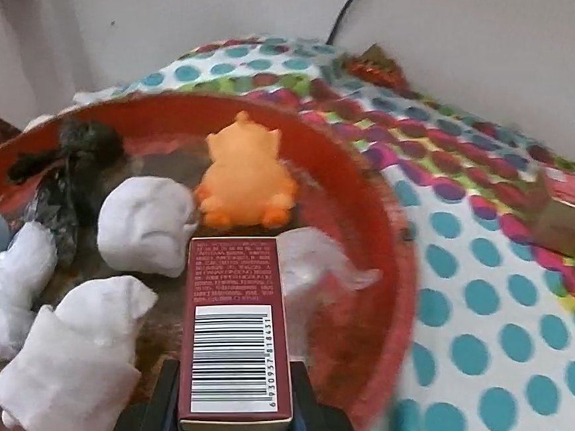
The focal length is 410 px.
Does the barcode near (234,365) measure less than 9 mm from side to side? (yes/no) no
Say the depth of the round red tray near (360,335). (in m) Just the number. 0.191
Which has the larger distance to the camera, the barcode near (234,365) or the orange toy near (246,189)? orange toy
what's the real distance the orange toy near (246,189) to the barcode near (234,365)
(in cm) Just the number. 14.0
